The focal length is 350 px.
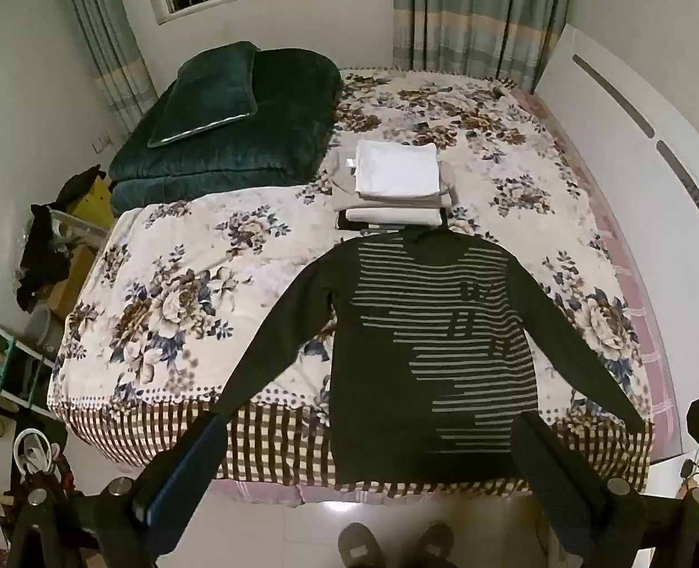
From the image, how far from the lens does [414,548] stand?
2.681 feet

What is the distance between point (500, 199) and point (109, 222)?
1.895m

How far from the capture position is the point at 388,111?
3.969 ft

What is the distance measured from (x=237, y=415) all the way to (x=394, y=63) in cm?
179.7

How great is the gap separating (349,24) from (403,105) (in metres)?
0.725

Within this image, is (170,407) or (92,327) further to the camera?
(92,327)

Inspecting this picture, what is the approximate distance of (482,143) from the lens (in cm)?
109.1

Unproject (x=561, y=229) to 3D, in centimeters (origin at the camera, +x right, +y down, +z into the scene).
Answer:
(63.4, -17.8, 87.6)

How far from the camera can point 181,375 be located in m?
0.704

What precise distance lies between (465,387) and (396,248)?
15.35 inches

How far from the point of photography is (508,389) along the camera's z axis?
0.636 metres

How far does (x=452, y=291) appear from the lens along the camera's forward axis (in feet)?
2.560

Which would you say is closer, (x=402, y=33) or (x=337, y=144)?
(x=337, y=144)

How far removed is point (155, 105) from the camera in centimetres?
115.3

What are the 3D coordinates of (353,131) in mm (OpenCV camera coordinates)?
(9, -550, 1145)

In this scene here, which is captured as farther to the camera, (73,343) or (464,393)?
(73,343)

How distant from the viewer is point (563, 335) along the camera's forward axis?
27.20 inches

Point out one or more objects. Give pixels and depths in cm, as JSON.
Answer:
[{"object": "dark green quilt", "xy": [231, 139], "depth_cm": 98.1}, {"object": "dark striped sweater", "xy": [421, 358], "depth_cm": 69.2}, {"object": "bed", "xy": [186, 246], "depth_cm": 92.4}]
